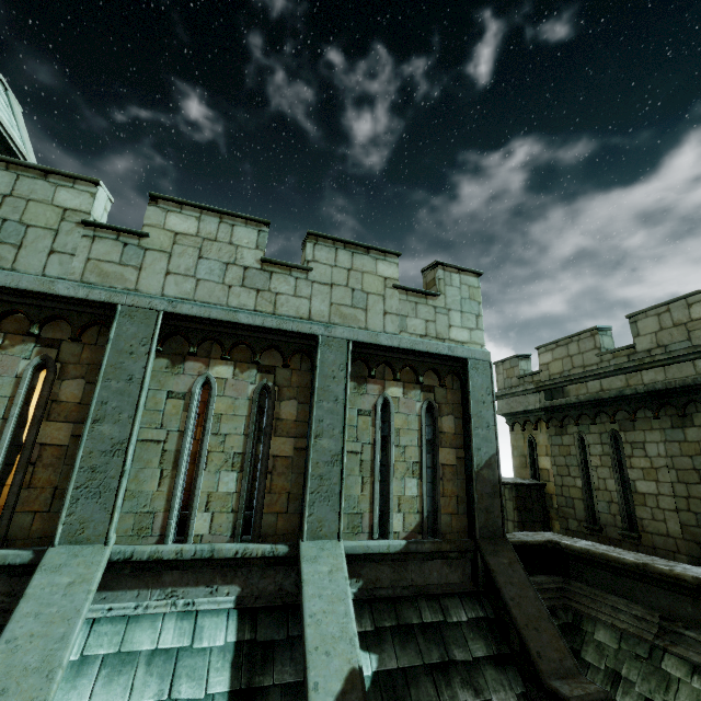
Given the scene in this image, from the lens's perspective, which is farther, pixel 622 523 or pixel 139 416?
pixel 622 523

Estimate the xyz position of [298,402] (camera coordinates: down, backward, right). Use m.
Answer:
(0.92, -6.18, -0.92)

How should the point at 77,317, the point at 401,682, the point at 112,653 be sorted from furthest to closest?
1. the point at 77,317
2. the point at 401,682
3. the point at 112,653

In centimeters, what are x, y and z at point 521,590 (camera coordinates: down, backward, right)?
(388, -566, 277)

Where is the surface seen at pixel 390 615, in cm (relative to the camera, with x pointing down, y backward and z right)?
(407, -539, 61)

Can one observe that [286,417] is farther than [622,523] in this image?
No

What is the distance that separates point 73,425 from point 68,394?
18.2 inches

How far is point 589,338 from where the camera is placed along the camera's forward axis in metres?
10.2

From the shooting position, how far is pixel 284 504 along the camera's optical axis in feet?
18.6

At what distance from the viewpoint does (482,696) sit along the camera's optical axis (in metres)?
4.87

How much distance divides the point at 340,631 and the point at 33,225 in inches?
290

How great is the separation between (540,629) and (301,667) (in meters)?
3.53

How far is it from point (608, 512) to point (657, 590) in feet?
14.6

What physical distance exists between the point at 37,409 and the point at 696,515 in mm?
12427

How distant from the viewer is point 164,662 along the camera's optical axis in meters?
4.27

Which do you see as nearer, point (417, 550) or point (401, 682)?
point (401, 682)

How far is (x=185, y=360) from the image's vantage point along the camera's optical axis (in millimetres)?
5777

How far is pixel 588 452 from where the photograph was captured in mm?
9961

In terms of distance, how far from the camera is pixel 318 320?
6.50 meters

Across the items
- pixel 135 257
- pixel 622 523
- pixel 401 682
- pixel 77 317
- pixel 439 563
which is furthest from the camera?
pixel 622 523

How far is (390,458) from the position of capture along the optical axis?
252 inches

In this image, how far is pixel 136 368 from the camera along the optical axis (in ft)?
17.4

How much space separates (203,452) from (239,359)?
1599mm
